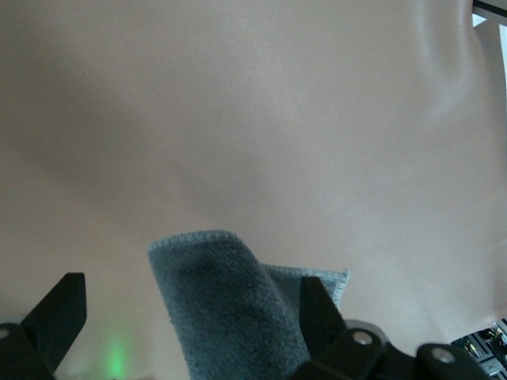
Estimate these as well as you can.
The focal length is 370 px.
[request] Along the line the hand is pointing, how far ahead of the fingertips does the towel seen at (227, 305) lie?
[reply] 10mm from the fingertips.
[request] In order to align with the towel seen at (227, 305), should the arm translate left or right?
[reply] Pretty sure it's right.
